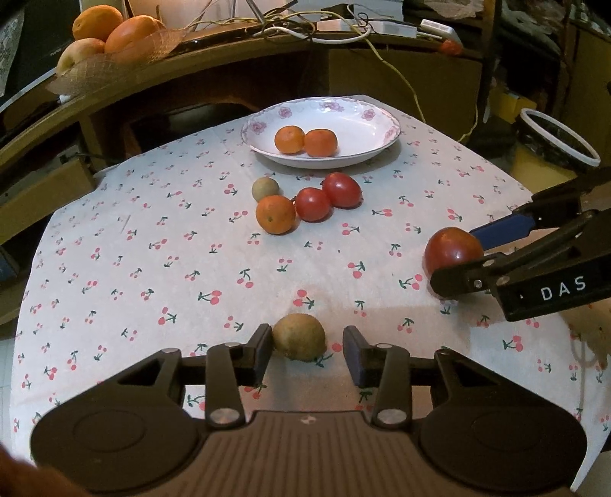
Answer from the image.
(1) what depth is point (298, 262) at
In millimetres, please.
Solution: Around 207 mm
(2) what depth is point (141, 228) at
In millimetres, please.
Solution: Around 244 mm
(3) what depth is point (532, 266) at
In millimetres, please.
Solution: Around 89 mm
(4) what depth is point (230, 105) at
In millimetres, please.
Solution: Around 414 mm
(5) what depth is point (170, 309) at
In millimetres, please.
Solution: Around 184 mm
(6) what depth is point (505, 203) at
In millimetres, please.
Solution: Around 234 mm
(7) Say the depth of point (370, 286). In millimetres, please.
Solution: Around 188 mm
